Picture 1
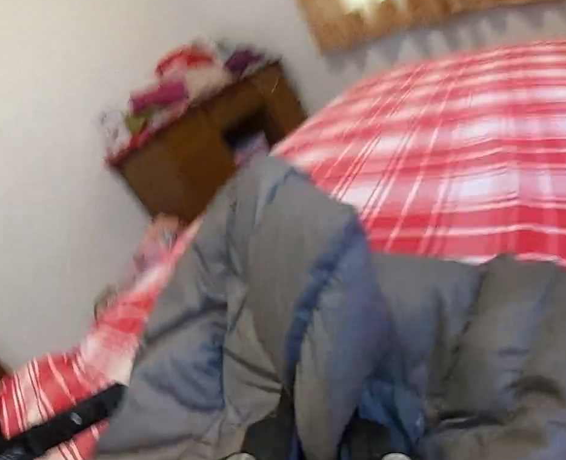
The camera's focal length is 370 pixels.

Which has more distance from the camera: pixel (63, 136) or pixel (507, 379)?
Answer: Pixel (63, 136)
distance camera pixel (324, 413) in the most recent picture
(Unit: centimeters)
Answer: ~9 cm
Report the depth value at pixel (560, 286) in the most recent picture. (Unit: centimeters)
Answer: ~13 cm
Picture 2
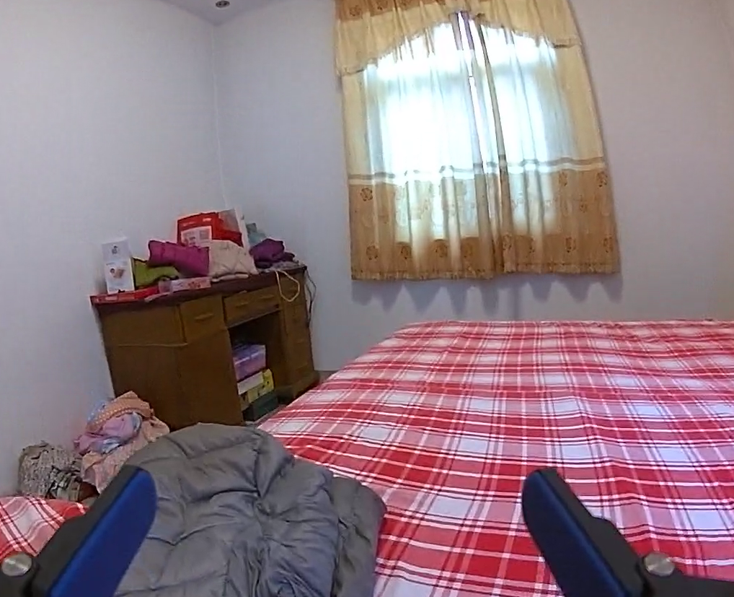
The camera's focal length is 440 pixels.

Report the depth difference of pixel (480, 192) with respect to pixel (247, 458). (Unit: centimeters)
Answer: ~183 cm
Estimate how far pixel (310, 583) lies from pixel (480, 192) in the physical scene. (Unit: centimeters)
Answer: ~223 cm
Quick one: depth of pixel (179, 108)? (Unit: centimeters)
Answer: ~244 cm
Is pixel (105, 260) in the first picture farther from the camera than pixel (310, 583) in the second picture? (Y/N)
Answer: Y
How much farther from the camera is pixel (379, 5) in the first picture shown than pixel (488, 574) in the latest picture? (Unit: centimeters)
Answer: 142 cm
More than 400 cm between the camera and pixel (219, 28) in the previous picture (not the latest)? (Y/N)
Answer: N
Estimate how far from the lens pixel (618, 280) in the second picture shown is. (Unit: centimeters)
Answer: ~212 cm
